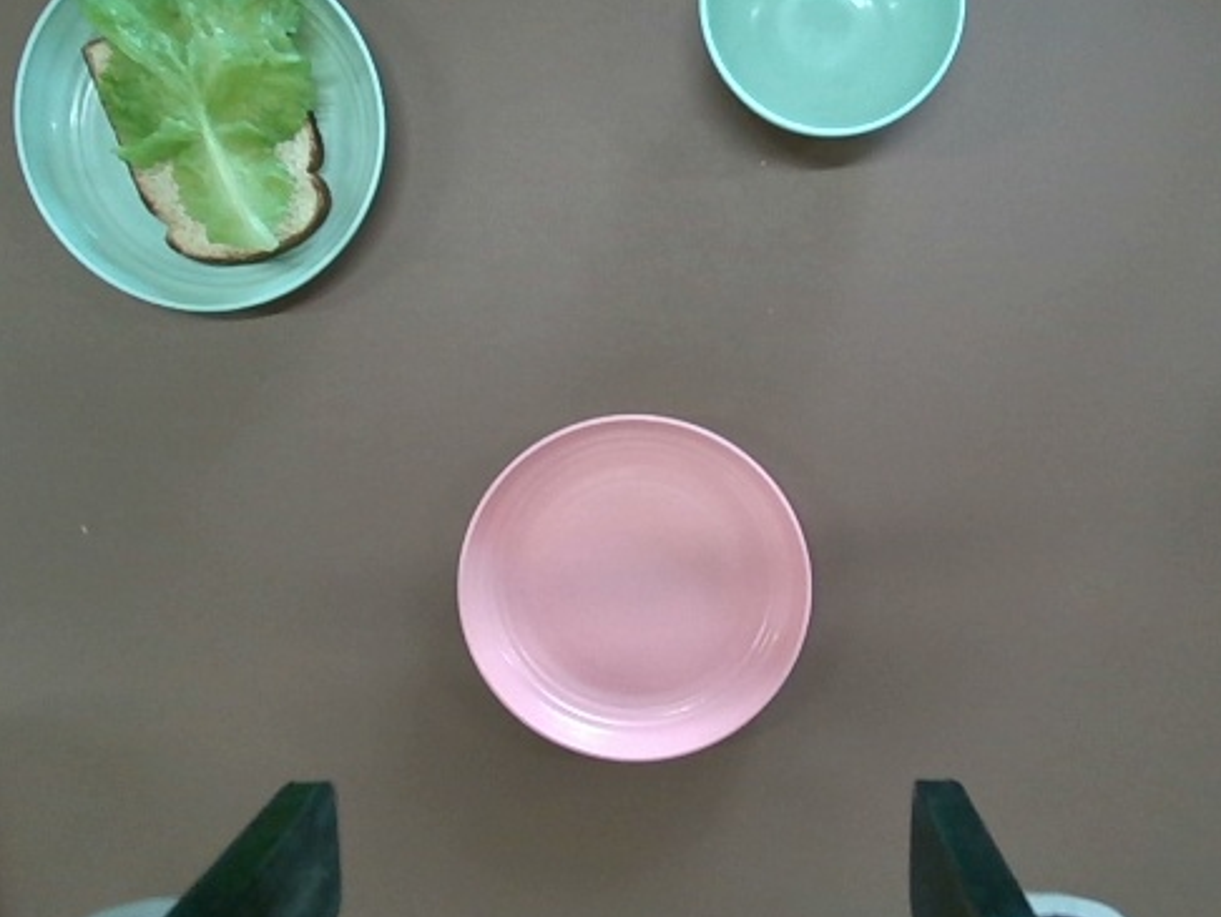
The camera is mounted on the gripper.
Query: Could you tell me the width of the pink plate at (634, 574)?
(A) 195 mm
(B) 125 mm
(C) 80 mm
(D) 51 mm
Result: (A) 195 mm
